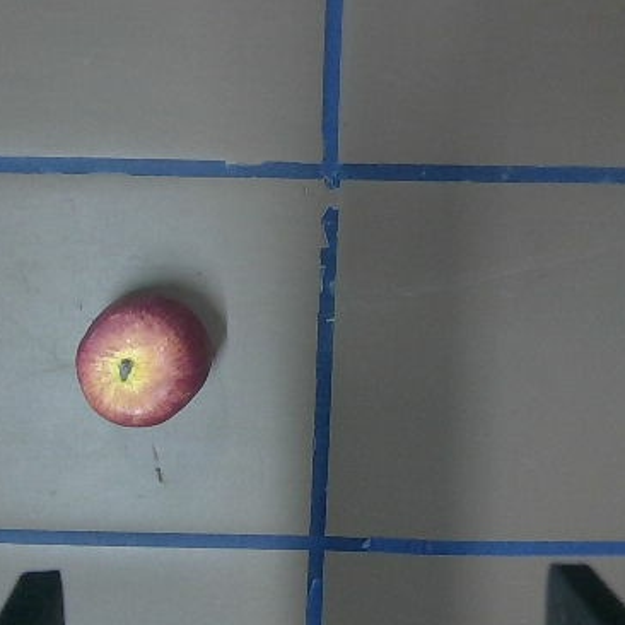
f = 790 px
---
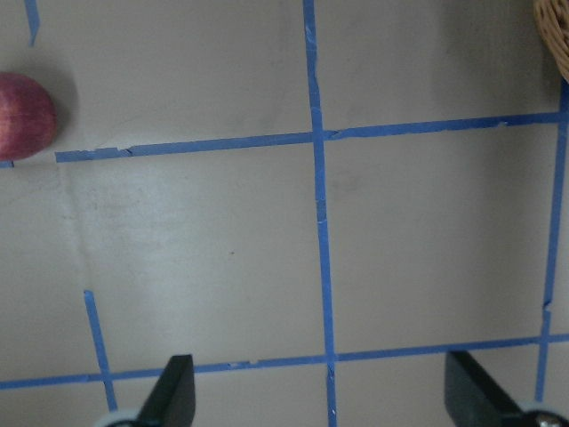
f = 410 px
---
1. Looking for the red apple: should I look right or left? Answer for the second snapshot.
left
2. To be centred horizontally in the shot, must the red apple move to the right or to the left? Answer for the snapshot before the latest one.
right
